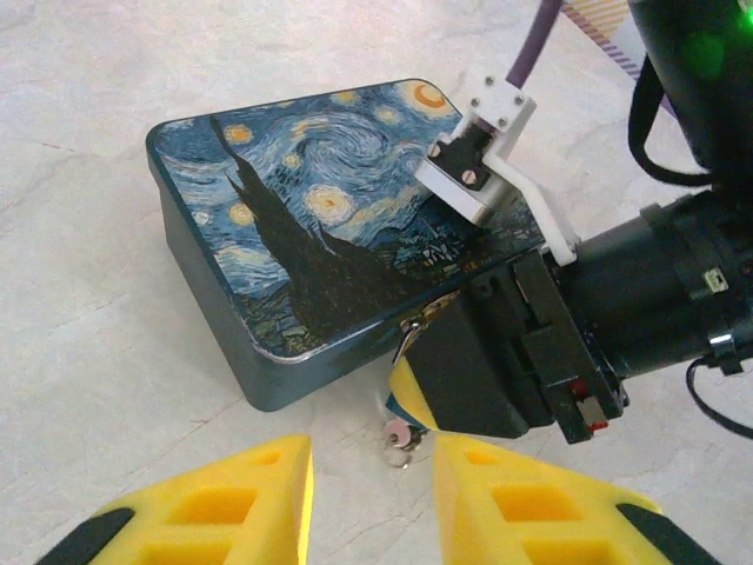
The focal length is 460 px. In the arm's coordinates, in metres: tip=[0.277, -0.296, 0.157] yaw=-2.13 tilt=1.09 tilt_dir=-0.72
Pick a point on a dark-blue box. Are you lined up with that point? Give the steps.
Dark-blue box: at (310, 241)
Where the gripper would land, going straight down: (280, 536)
Offset right in the picture ≈ -0.008 m (measured in the arm's xy plane; from this camera angle, the point appears right of the landing spot)
Offset up in the picture ≈ 0.102 m
Picture right, in the arm's axes = (cos(yaw), sin(yaw)) = (cos(-2.13), sin(-2.13)) = (-0.531, -0.848)
Picture up, in the arm's axes = (-sin(yaw), cos(yaw)) = (0.848, -0.531)
Move = offset right * picture right + offset up * picture up = -0.008 * (-0.531, -0.848) + 0.102 * (0.848, -0.531) = (0.091, -0.047) m
Goal = tip + move = (0.277, -0.296) + (0.091, -0.047) = (0.368, -0.343) m
Length of the move = sqrt(0.091^2 + (-0.047)^2) = 0.102 m
Lined up (within 0.02 m)? 0.102 >= 0.02, so no
